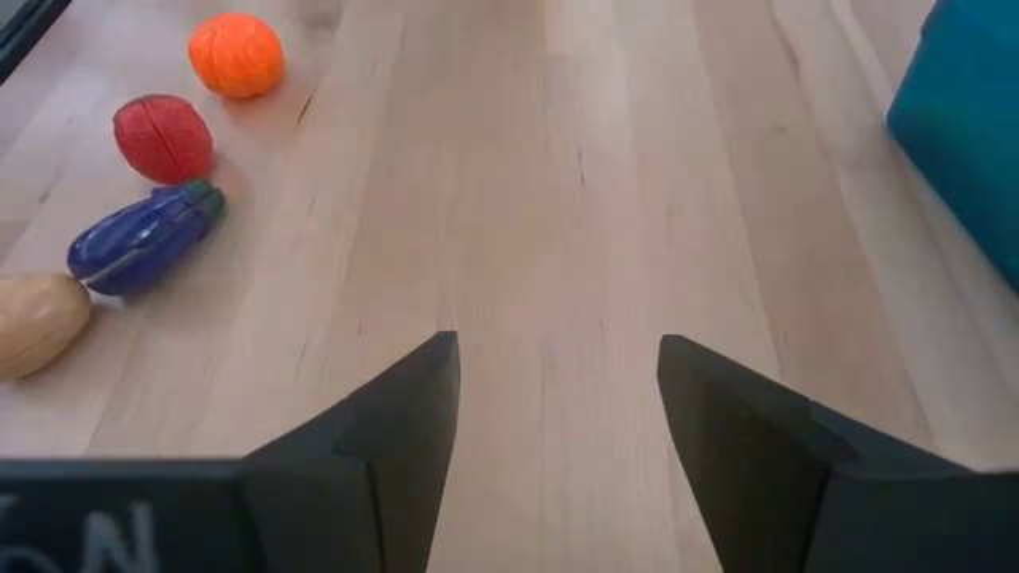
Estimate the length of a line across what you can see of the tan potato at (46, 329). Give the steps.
True size: about 4.0 cm
Edges: (46, 272), (46, 363)
Size in pixels = 363 - 272 = 91 px
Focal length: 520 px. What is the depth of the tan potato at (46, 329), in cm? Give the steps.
Distance = focal length * true size / size in pixels = 520 * 4.0 / 91 = 22.9 cm
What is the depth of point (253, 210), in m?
0.275
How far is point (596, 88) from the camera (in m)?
0.301
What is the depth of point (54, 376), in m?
0.233
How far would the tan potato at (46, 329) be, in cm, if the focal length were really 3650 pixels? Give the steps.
Distance = focal length * true size / size in pixels = 3650 * 4.0 / 91 = 160.4 cm
